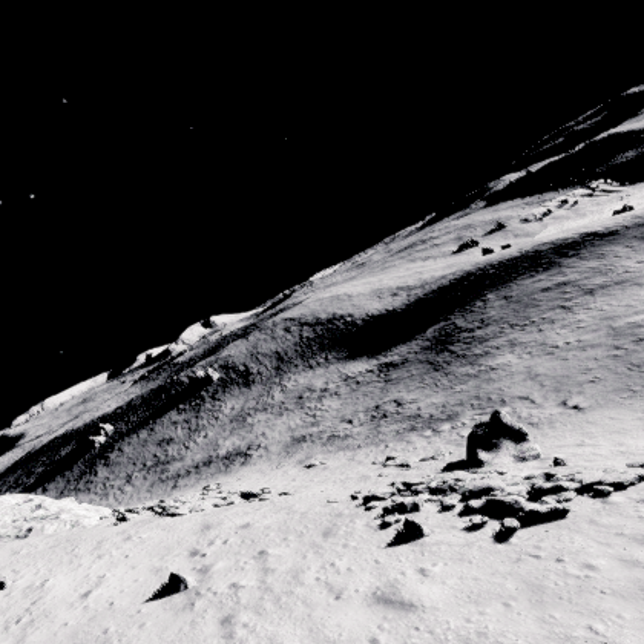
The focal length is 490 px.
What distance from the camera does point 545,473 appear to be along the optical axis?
1733cm

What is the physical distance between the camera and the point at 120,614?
13.8 metres

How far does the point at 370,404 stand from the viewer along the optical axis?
5624 centimetres

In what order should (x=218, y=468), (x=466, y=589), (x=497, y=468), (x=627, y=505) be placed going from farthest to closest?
(x=218, y=468) > (x=497, y=468) > (x=627, y=505) > (x=466, y=589)

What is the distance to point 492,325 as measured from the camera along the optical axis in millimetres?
57168

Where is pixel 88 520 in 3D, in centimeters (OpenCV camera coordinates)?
(-1316, 1091, 2881)

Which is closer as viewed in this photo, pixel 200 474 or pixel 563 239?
pixel 200 474

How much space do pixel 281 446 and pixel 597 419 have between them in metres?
36.2

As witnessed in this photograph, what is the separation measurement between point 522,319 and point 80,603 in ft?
160

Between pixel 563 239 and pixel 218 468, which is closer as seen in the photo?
pixel 218 468

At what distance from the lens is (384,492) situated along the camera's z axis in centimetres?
2021

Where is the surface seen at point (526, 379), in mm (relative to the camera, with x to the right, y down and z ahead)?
(14829, 3938, 37091)

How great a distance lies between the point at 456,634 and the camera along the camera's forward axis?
981cm

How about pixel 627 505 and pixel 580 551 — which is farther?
pixel 627 505

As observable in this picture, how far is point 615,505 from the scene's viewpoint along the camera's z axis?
544 inches

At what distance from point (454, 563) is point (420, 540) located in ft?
6.40

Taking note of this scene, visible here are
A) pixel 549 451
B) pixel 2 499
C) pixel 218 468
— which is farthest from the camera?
pixel 218 468

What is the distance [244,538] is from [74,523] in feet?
45.5

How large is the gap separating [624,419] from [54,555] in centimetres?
2638

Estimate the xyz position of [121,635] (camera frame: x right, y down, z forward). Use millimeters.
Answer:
(-4776, 7319, 12587)

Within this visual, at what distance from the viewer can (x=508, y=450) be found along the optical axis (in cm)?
2483

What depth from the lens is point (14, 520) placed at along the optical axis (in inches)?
1103

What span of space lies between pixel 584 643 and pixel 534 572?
2.51 metres
